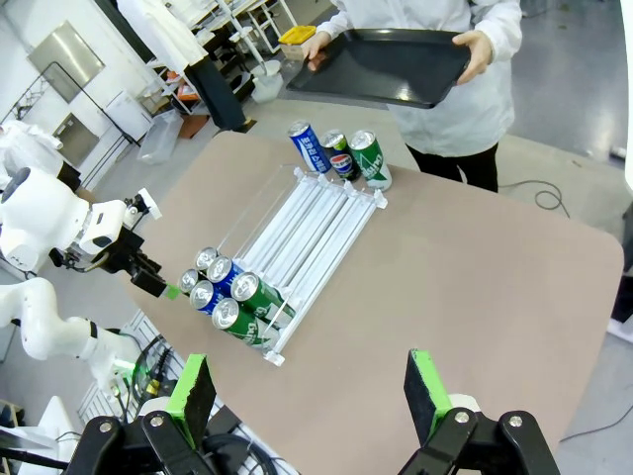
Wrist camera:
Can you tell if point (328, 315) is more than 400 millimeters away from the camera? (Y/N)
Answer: Y
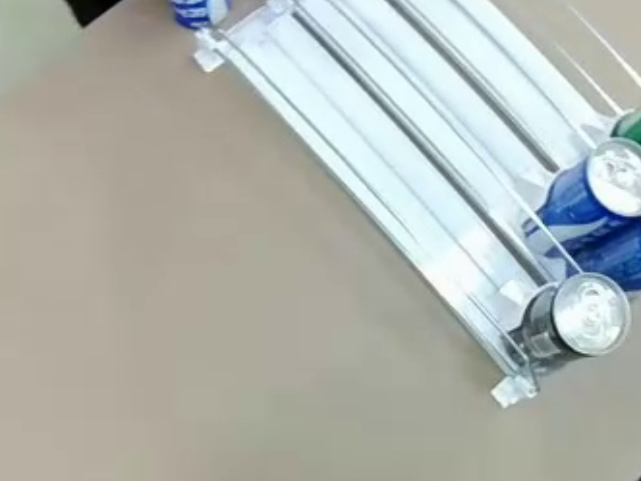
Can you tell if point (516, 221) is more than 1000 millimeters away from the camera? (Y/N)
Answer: N
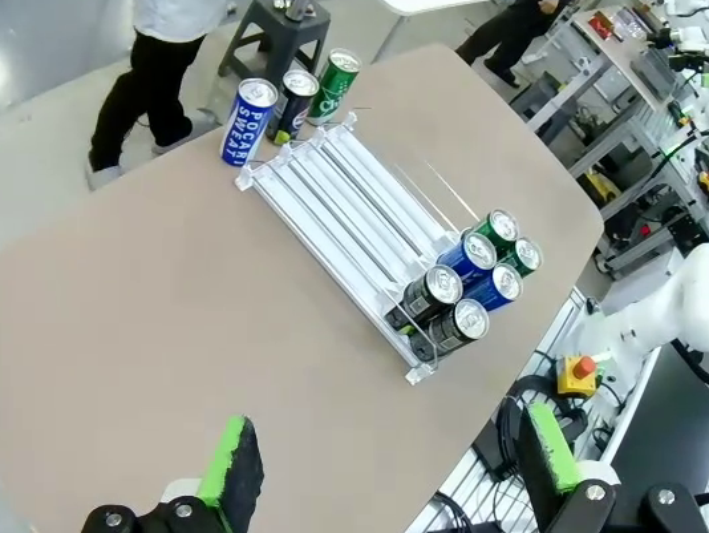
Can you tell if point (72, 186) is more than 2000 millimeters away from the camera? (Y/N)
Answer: N
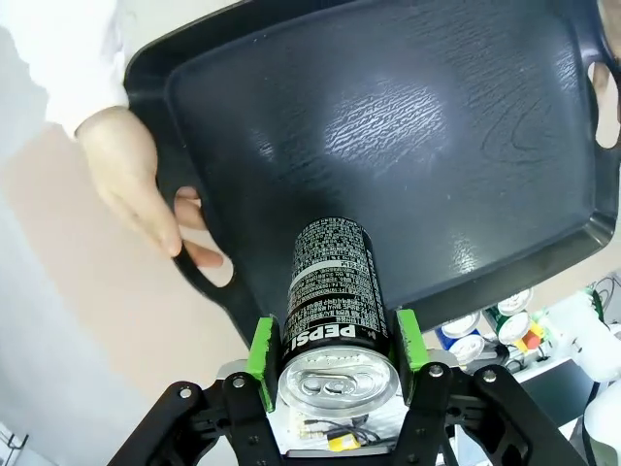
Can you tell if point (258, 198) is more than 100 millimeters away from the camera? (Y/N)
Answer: Y
